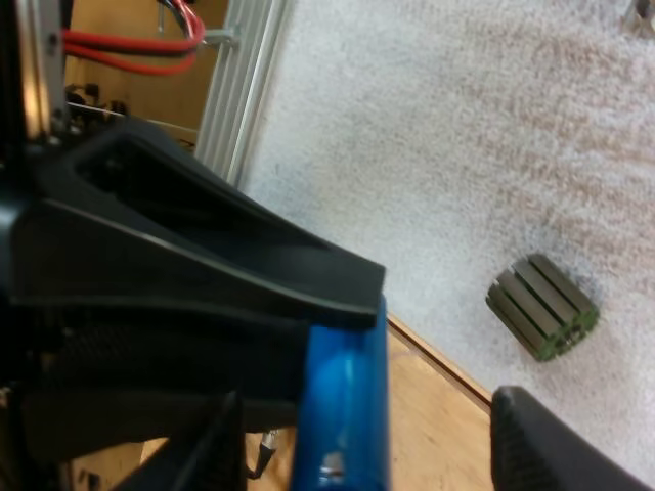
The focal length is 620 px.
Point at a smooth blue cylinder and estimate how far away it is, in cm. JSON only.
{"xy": [342, 442], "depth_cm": 10.8}
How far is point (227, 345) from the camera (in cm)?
15.3
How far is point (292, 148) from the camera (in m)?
0.530
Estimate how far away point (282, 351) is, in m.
0.155
